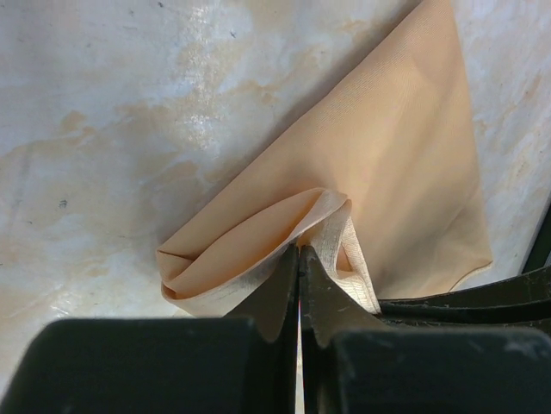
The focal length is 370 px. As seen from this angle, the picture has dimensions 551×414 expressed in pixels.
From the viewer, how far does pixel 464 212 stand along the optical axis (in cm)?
25.2

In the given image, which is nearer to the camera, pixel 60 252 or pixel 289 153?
pixel 60 252

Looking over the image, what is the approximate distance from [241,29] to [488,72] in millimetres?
159

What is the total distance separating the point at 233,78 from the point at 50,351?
10.8 cm

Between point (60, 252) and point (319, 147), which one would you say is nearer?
point (60, 252)

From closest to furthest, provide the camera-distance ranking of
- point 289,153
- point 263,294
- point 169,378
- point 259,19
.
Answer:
point 169,378 → point 263,294 → point 259,19 → point 289,153

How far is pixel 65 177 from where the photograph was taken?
114mm

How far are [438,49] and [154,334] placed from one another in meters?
0.181

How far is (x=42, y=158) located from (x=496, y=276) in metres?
0.445

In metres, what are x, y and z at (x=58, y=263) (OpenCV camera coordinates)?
(-0.071, 0.018, 0.126)

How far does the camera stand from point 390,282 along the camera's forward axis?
0.789 feet

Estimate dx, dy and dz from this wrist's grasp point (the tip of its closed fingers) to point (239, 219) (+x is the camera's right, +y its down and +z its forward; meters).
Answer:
(-0.024, -0.014, 0.002)

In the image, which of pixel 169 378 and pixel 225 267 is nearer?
pixel 169 378

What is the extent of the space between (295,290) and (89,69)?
0.267 feet

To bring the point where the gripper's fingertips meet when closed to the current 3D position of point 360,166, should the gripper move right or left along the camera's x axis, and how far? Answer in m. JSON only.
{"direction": "right", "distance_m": 0.030}

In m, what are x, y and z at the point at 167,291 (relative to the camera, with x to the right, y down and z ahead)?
(-0.040, 0.031, 0.141)

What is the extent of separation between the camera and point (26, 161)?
10.6cm

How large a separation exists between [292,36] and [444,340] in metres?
0.122

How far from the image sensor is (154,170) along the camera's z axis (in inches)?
5.02

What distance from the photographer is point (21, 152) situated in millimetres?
105

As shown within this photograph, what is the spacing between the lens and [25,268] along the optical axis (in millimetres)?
121

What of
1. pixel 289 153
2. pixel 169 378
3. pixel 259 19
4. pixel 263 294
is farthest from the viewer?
pixel 289 153

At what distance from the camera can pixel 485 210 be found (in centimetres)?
29.5

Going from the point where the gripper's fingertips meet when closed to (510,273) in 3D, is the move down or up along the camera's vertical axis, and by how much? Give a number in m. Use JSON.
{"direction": "down", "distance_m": 0.062}

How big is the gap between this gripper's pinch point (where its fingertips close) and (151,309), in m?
0.066

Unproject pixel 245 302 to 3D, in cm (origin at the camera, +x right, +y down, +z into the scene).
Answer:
(-0.7, 2.3, 8.9)

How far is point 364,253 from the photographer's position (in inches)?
8.20
